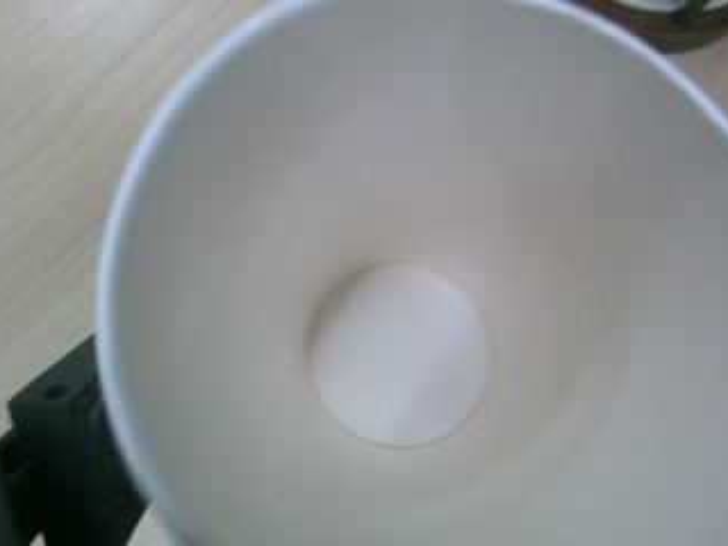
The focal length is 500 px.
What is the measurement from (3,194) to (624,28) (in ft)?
0.788

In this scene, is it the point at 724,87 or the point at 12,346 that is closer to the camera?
the point at 12,346

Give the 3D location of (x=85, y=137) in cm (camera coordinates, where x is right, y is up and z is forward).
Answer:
(-10.0, 4.9, 18.0)

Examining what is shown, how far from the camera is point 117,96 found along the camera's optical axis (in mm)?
184

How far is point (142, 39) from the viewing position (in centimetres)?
19.0

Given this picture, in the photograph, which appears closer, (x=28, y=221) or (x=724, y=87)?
(x=28, y=221)

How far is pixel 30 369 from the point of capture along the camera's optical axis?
16.1 centimetres

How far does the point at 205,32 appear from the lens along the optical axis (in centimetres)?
19.2

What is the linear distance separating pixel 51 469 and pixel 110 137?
14.9 cm

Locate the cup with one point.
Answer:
(403, 351)

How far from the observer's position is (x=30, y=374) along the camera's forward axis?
16.1 centimetres

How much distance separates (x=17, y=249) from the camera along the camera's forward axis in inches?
6.70

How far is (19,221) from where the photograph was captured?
0.565 ft

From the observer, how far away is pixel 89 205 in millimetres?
175

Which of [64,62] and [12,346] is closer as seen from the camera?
[12,346]

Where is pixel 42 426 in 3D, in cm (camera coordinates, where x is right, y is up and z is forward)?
(-3.8, -1.8, 6.0)

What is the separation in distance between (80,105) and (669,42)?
9.09 inches

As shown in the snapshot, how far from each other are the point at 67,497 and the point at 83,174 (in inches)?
5.68
